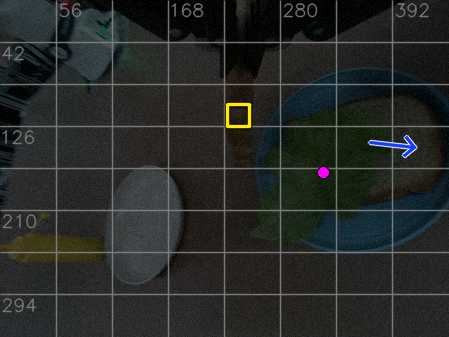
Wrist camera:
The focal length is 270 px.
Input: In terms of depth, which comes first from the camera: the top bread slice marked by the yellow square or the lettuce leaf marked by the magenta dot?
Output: top bread slice
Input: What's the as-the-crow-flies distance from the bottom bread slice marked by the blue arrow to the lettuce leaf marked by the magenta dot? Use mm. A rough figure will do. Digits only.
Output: 84
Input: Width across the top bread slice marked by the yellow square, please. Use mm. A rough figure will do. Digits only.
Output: 16
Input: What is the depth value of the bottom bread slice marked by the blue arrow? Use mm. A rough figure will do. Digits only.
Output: 250
